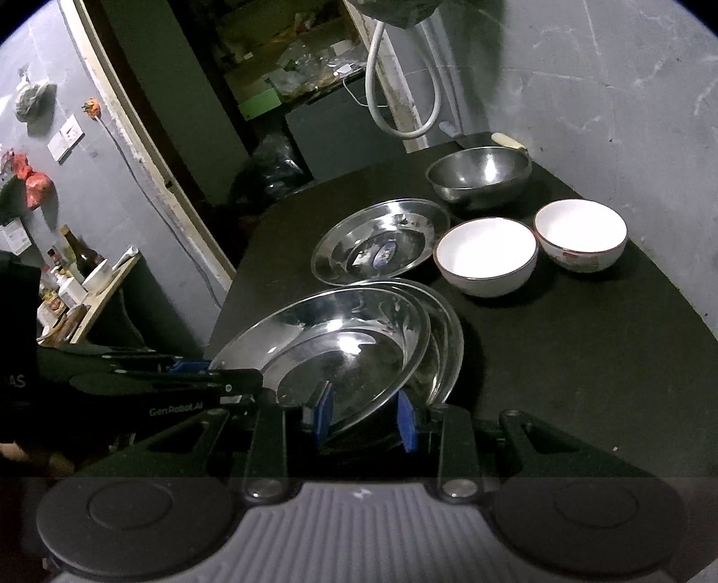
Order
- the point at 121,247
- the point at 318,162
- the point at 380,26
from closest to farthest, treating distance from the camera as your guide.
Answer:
the point at 380,26
the point at 121,247
the point at 318,162

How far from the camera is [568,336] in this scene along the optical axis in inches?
8.12

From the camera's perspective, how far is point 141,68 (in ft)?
3.84

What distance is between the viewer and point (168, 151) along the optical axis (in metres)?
0.83

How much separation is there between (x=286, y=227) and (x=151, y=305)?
34.85 inches

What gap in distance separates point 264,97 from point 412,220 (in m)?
1.82

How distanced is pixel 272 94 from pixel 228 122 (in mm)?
358

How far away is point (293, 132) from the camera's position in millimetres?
1098

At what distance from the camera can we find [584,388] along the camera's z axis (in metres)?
0.17

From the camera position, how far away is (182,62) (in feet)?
4.46

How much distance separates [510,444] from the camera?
7.1cm

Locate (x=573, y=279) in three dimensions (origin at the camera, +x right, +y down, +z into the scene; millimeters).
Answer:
(175, -25, 239)

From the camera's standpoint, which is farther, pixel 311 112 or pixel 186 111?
pixel 186 111

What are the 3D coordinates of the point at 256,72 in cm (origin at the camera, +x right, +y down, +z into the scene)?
(-66.2, -145.8, 158.3)

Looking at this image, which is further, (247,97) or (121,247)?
(247,97)

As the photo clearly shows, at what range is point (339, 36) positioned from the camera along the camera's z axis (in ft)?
4.88

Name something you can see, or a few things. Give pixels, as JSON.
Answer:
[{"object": "wide shiny steel plate", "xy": [341, 341]}]

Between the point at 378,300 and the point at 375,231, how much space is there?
187 millimetres
